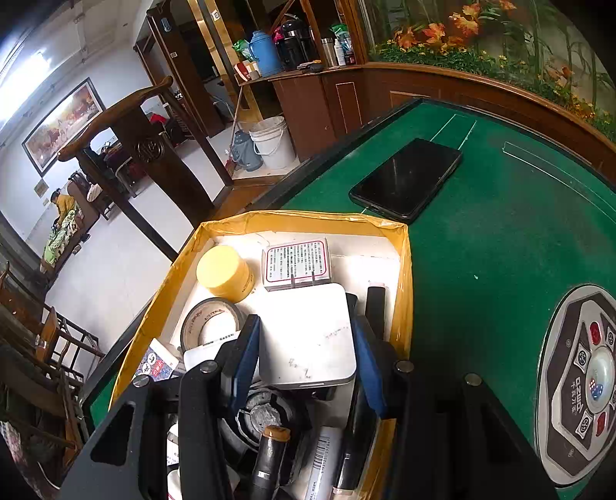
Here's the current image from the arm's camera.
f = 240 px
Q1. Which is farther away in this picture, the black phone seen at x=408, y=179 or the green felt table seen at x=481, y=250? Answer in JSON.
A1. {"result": "black phone"}

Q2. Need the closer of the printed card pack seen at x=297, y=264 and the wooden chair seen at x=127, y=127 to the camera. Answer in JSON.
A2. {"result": "printed card pack"}

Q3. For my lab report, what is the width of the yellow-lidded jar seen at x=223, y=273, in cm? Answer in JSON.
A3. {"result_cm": 5.0}

